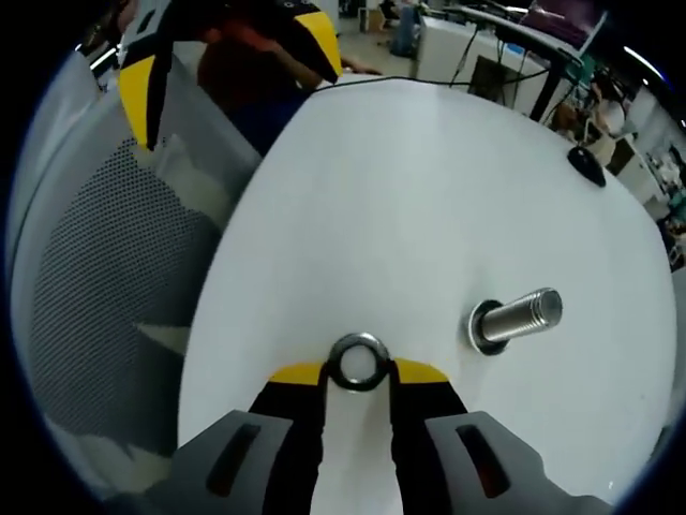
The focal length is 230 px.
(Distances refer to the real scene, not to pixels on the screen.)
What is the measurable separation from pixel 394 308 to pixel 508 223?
128 millimetres

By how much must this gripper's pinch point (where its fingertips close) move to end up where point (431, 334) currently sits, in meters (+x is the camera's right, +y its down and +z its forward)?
(0.046, -0.017, 0.005)

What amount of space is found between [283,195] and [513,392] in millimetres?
234

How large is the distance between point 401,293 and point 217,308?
12.9 cm

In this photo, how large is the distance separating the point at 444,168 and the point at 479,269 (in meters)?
0.100

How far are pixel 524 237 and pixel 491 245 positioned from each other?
0.140 feet

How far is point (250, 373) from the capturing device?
0.123 meters

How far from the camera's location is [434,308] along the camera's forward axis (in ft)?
0.448

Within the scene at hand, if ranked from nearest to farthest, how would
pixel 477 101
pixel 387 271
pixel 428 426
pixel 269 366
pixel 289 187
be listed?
pixel 428 426 → pixel 269 366 → pixel 387 271 → pixel 289 187 → pixel 477 101

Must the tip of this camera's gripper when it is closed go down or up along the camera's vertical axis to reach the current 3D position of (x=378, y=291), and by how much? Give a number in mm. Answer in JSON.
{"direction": "up", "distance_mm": 43}

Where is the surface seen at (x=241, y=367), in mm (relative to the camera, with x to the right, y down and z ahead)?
(-71, 68, 125)

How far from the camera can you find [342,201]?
17.2 centimetres

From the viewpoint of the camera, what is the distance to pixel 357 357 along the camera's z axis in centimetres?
12.7

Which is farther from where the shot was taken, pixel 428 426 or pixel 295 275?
pixel 295 275

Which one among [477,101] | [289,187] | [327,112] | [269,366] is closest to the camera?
[269,366]

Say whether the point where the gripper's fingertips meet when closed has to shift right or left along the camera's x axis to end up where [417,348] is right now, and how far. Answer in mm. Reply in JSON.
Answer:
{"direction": "right", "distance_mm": 37}

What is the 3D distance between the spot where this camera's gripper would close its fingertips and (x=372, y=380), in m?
0.013

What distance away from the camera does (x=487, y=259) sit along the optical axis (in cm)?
14.9

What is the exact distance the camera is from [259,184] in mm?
185

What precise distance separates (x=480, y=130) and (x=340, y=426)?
0.333 metres

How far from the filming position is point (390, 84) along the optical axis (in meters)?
0.265

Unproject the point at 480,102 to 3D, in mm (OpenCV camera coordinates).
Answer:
(212, -259, 254)

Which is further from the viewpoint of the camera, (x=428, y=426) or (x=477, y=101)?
(x=477, y=101)

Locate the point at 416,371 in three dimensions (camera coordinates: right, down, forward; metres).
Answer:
(0.029, 0.048, 0.088)

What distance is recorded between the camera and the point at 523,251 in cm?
15.0

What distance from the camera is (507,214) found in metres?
0.165

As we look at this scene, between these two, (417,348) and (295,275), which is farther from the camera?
(295,275)
